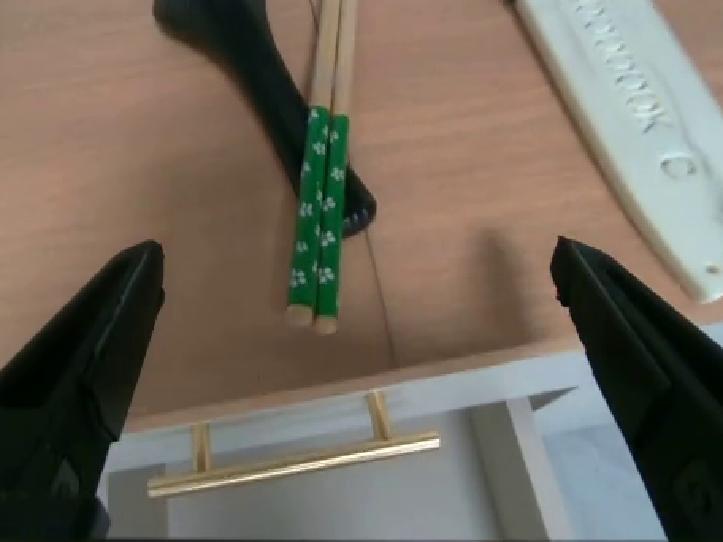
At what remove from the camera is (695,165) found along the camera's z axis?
0.176 meters

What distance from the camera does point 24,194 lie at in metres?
0.188

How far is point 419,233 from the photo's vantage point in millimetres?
175

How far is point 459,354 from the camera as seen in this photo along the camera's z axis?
15.7 centimetres

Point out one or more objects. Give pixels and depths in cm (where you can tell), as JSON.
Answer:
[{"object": "long white utensil", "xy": [642, 124], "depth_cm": 18.2}, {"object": "black spoon", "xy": [270, 91]}]

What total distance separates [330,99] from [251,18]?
0.182 feet

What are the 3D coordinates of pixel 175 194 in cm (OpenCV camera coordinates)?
(-6.8, -2.8, 18.5)

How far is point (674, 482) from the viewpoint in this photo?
8.9 cm

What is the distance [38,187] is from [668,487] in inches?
8.36

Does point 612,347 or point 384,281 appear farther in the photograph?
point 384,281

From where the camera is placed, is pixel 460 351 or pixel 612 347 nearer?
pixel 612 347

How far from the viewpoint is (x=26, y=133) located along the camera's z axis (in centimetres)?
20.3

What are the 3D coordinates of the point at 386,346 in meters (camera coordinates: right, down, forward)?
(0.007, 0.023, 0.159)

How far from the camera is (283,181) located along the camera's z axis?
0.610 feet

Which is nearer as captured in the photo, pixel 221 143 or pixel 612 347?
pixel 612 347

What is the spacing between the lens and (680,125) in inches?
7.15

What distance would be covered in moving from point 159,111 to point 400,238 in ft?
0.375

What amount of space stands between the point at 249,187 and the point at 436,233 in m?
0.069
